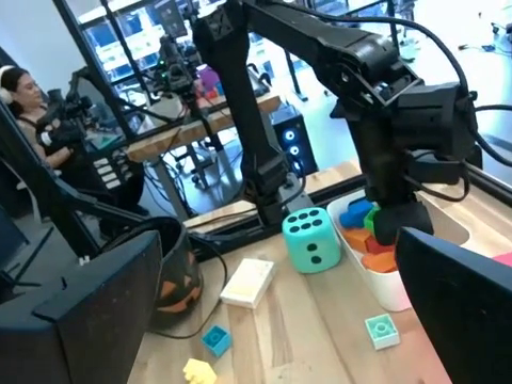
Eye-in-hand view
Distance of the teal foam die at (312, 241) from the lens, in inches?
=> That's 22 inches.
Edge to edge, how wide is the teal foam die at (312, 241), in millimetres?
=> It's about 82 millimetres across.
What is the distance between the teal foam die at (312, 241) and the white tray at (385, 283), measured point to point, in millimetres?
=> That's roughly 137 millimetres.
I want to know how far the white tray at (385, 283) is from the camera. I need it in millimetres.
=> 441 millimetres.
